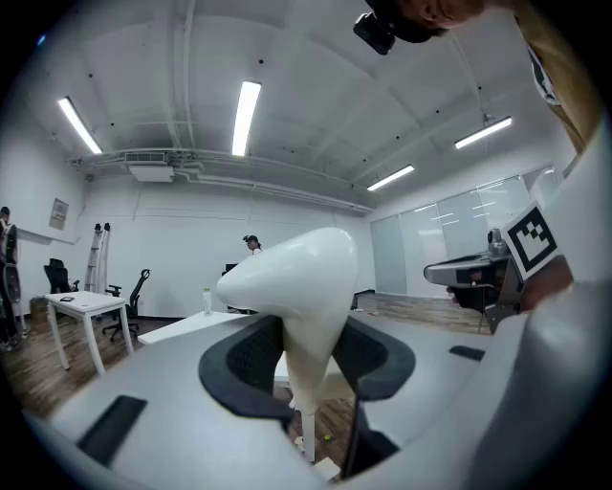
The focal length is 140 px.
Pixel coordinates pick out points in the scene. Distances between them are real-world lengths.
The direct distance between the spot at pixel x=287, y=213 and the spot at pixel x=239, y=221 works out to 4 ft.
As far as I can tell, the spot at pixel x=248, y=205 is 10 ft from the camera.
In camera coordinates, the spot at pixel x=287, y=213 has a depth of 12 ft.
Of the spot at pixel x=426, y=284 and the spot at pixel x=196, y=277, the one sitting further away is the spot at pixel x=426, y=284.
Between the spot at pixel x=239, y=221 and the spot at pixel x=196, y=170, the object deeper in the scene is the spot at pixel x=239, y=221.
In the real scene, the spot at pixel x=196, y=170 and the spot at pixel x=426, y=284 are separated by 19 ft, point to point.
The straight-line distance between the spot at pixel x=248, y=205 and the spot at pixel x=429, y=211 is 15 ft.
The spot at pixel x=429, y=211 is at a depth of 10 ft.
